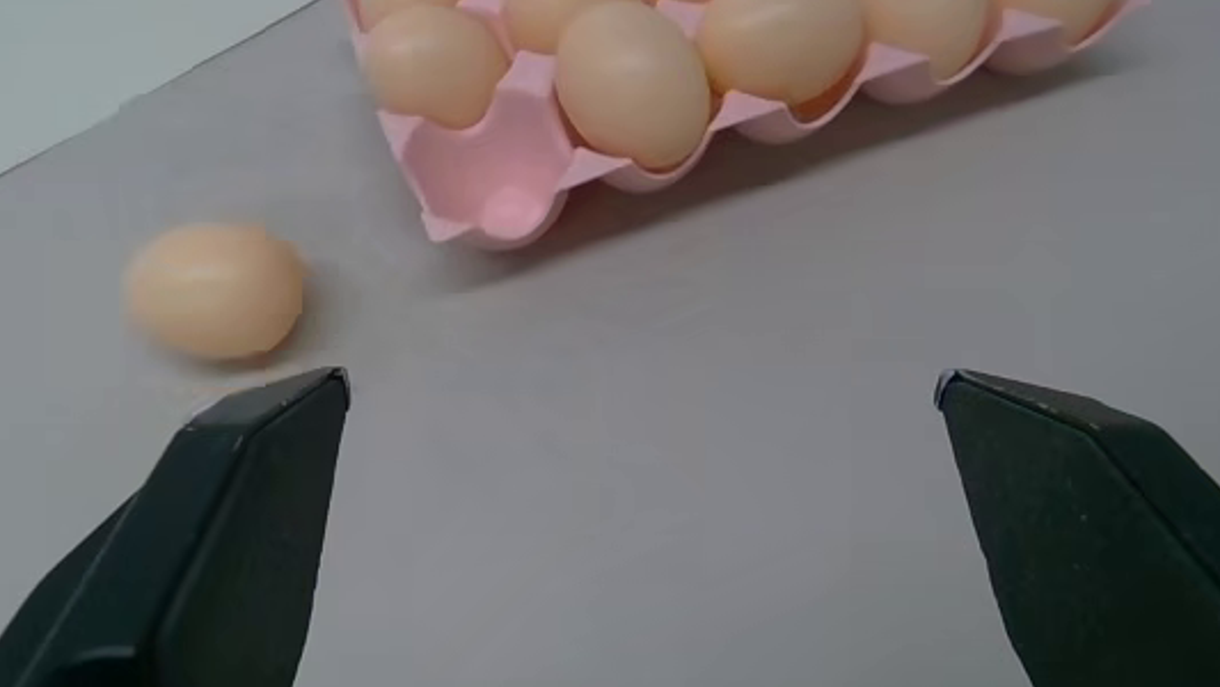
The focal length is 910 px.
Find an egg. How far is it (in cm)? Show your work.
Position in the image: (632, 88)
Opposite edges: (557, 52), (708, 110)
Span in pixels = sqrt((708 - 557)^2 + (110 - 52)^2) = 162 px
True span: about 4.6 cm
Depth = focal length * true span / span in pixels = 910 * 4.6 / 162 = 25.8 cm
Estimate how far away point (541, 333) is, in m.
0.245
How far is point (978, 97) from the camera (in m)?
0.281
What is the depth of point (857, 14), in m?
0.249
